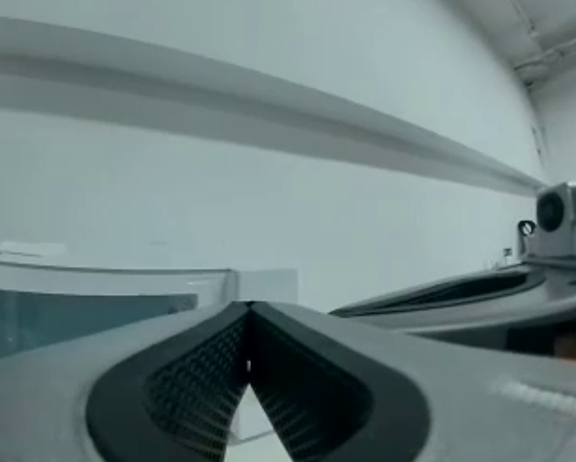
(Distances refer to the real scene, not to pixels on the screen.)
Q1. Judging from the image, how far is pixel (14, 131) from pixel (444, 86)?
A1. 185.3 cm

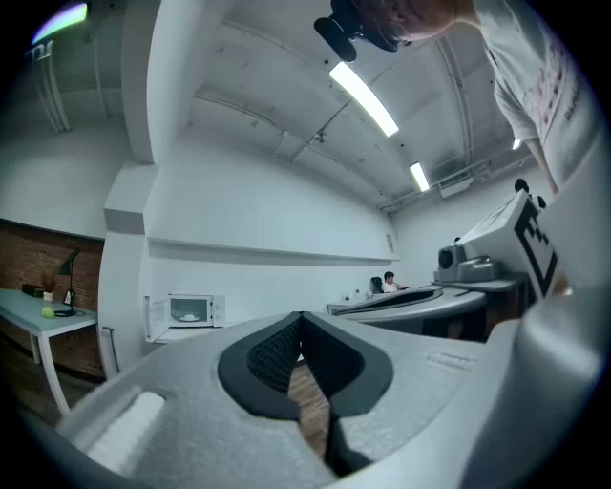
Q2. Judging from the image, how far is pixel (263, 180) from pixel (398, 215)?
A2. 463.9 cm

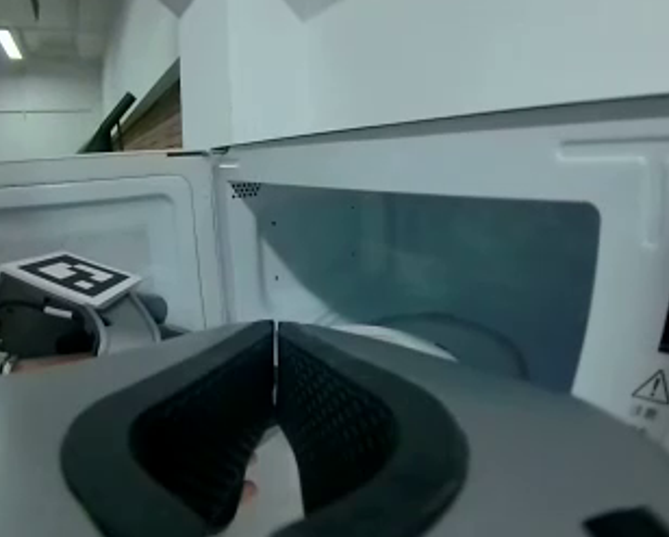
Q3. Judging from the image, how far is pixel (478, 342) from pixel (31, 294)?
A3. 36.8 cm

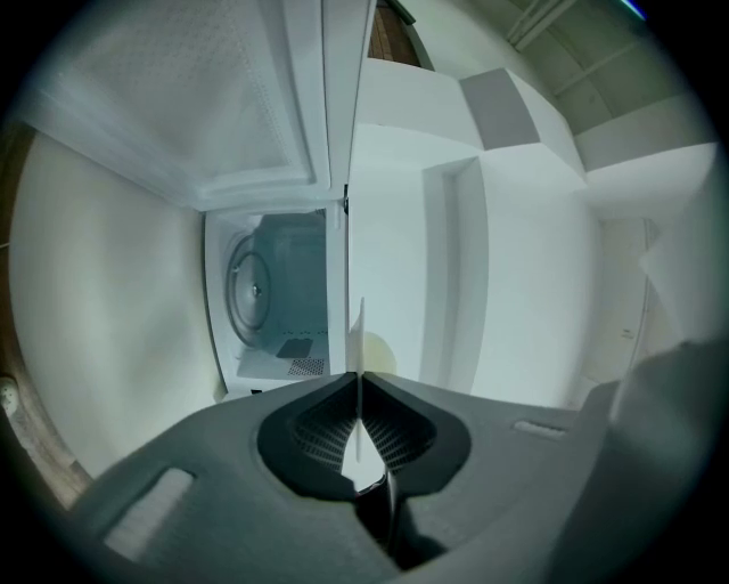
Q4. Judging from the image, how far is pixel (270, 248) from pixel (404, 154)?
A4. 53.3 cm

